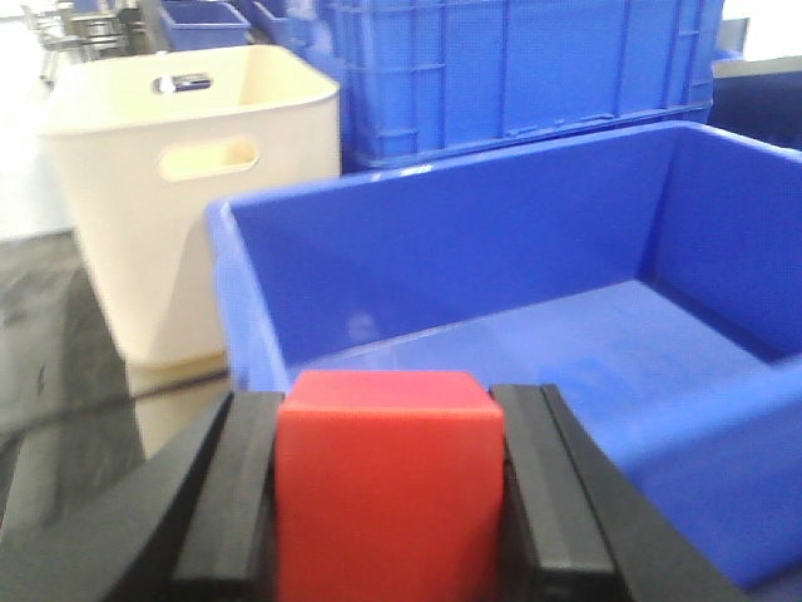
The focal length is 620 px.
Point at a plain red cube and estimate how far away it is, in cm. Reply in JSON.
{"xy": [391, 457], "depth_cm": 8.9}
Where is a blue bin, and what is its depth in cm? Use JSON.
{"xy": [619, 266], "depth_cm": 66.0}
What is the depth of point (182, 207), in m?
0.52
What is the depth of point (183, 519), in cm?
7.7
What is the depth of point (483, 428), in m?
0.09
